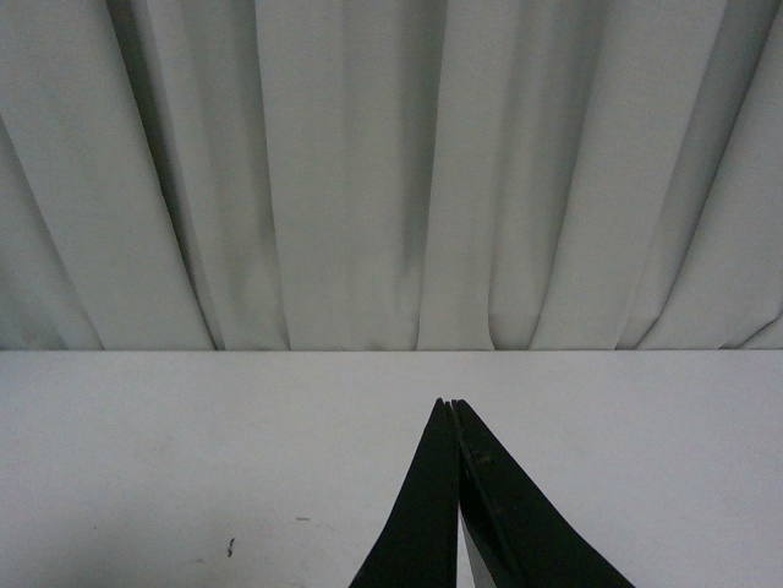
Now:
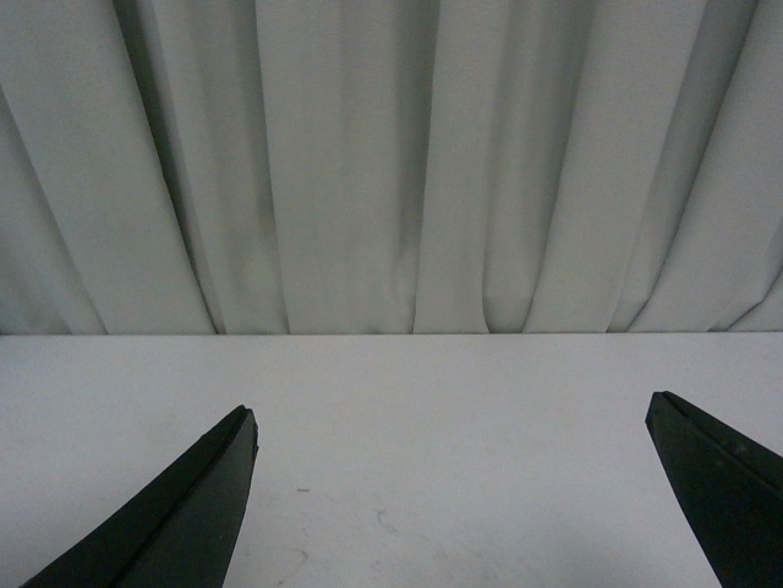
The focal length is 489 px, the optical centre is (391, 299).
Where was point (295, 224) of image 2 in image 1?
[295, 240]
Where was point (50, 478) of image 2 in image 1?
[41, 504]
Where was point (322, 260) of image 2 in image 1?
[323, 276]
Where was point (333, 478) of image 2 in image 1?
[334, 505]
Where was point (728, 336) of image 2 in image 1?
[741, 353]
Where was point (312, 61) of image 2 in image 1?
[313, 74]
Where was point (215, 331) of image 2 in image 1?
[215, 347]
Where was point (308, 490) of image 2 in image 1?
[308, 518]
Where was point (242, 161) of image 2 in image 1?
[242, 175]
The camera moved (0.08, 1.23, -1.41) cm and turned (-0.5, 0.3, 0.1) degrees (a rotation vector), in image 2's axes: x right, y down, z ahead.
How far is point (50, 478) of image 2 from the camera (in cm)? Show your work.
In image 1: (41, 504)
Lens distortion: small
Corrected for the turn = (41, 504) rotated by (0.5, -0.3, -0.1) degrees = (39, 500)
Parallax in y = 500 − 478 = 22 px
Pixels from centre = 500 − 299 = 201 px
Depth = (focal length × move down − pixels from centre × move ahead) / parallax = (489 × 1.23 − 201 × (-1.41)) / 22 = (601.47 − (-283.41)) / 22 = 884.88 / 22 = 40.2 cm
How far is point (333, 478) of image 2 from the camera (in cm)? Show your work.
In image 1: (334, 505)
Lens distortion: small
Corrected for the turn = (334, 505) rotated by (0.5, -0.3, -0.1) degrees = (332, 500)
Parallax in y = 500 − 478 = 22 px
Pixels from centre = 500 − 299 = 201 px
Depth = (focal length × move down − pixels from centre × move ahead) / parallax = (489 × 1.23 − 201 × (-1.41)) / 22 = (601.47 − (-283.41)) / 22 = 884.88 / 22 = 40.2 cm
